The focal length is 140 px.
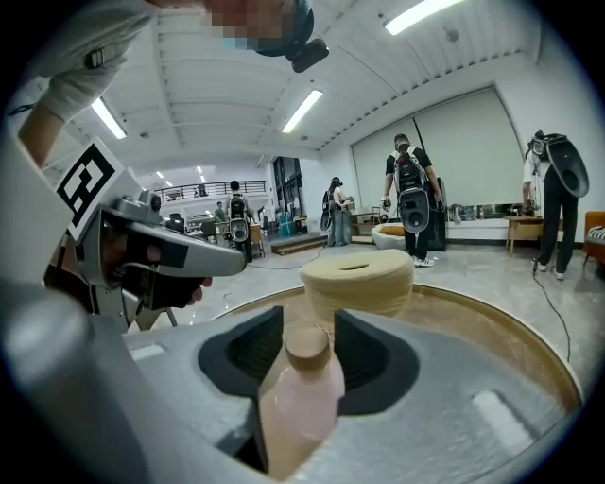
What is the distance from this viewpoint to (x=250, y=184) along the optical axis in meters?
7.420

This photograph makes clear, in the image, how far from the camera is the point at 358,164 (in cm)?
358.7

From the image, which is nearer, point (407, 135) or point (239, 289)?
point (239, 289)

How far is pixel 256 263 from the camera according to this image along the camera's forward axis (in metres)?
2.841

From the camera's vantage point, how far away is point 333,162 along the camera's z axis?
407.6 centimetres

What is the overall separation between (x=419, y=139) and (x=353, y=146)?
72.21 inches

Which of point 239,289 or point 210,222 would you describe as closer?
point 239,289

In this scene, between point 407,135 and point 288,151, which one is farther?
point 288,151

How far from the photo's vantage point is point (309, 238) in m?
3.990

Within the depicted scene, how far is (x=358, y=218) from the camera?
356.6cm

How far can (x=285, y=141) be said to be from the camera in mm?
3613

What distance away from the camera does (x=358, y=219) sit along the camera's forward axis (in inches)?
140.93

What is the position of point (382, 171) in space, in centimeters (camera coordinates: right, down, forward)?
(190.0, -166.1, 309.0)

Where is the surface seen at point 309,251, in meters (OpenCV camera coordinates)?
(0.096, 0.309, 3.300)

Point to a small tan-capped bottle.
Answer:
(301, 402)

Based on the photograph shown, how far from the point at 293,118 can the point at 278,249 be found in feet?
9.567

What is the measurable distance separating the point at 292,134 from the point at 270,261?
10.860 ft

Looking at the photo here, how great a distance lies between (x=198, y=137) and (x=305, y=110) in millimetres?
2564
